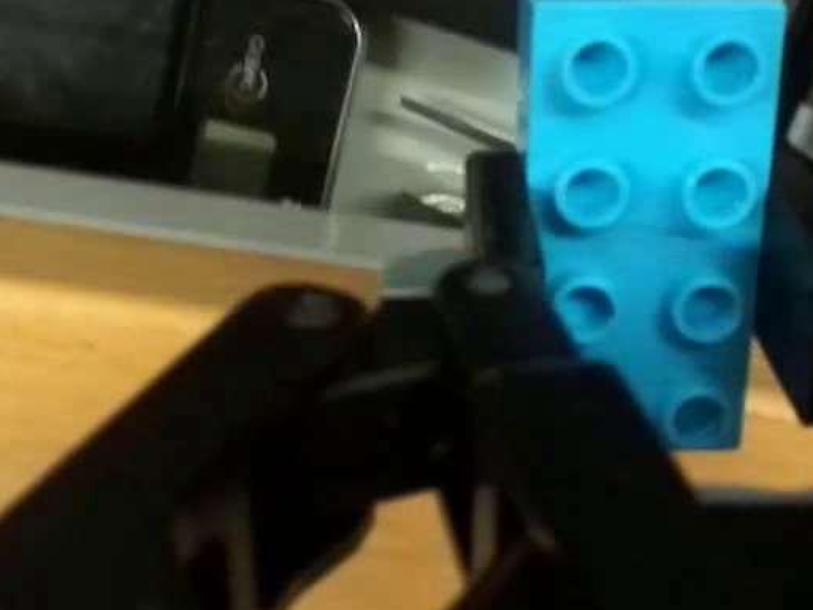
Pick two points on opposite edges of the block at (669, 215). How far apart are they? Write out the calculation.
Real span ≈ 3.0 cm
Edge pixels: (533, 206), (759, 221)
Span in the image = √((759 − 533)² + (221 − 206)²) = 226 px
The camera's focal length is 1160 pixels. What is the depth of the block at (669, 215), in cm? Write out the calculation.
Depth = focal length × real span / span in the image = 1160 × 3.0 / 226 = 15.4 cm
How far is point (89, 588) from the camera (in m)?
0.08
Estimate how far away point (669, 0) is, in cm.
14.8
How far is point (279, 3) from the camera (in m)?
0.34
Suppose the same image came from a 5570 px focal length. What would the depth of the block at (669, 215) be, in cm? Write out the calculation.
Depth = focal length × real span / span in the image = 5570 × 3.0 / 226 = 73.9 cm
